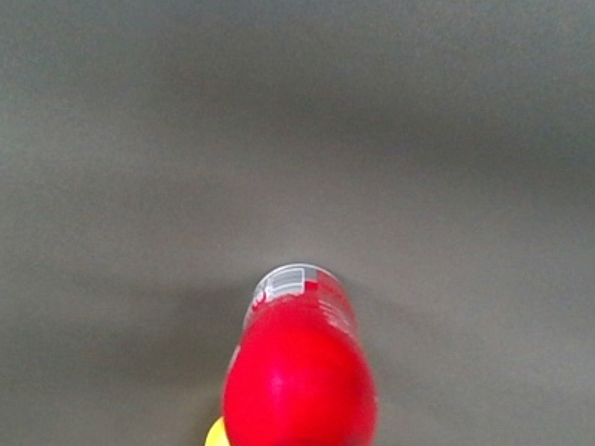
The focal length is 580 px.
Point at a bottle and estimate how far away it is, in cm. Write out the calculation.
Pixel: (298, 388)
Edges: (230, 445), (370, 445)
Size in pixels = 370 - 230 = 140 px
Physical size ≈ 3.9 cm
Depth = focal length · physical size / size in pixels = 580 · 3.9 / 140 = 16.2 cm
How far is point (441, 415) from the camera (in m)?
0.311
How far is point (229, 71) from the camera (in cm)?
26.7
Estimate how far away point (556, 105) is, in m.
0.278
